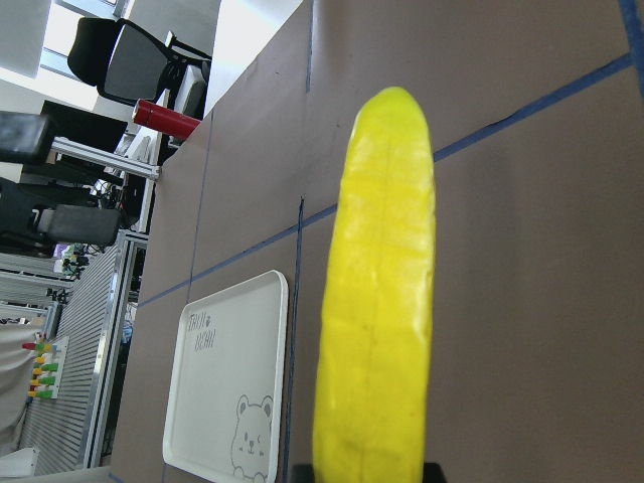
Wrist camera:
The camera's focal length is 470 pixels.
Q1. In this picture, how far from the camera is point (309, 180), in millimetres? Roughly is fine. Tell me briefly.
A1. The scene depth at point (309, 180) is 610 mm.

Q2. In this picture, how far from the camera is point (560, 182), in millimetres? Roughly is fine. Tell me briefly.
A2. The scene depth at point (560, 182) is 319 mm.

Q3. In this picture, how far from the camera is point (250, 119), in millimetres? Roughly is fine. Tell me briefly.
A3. The scene depth at point (250, 119) is 844 mm.

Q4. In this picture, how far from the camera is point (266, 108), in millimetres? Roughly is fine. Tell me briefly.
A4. The scene depth at point (266, 108) is 792 mm.

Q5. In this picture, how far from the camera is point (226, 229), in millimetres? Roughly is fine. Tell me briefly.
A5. The scene depth at point (226, 229) is 816 mm.

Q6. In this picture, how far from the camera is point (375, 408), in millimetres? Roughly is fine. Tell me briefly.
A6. The scene depth at point (375, 408) is 109 mm.

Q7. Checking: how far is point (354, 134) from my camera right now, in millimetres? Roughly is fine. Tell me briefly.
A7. Point (354, 134) sits 141 mm from the camera.

